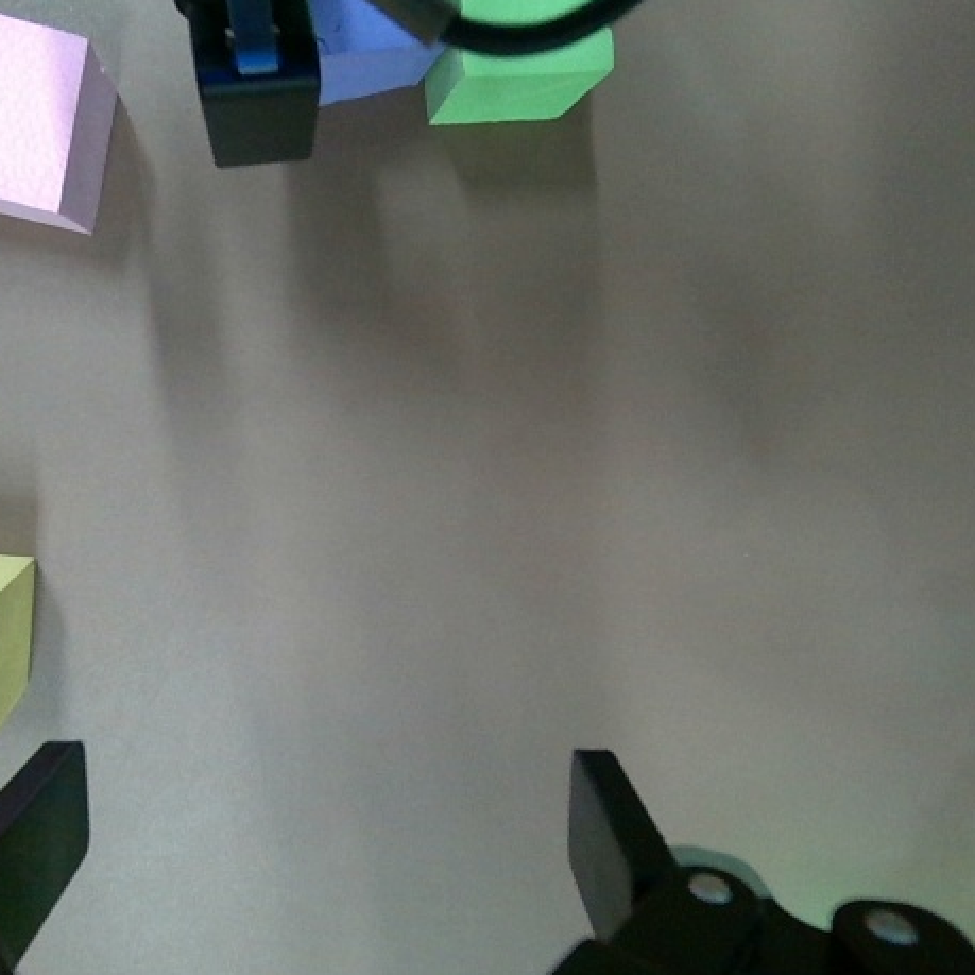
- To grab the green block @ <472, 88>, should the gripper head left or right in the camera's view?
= right
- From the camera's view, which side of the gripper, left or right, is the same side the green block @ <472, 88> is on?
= right
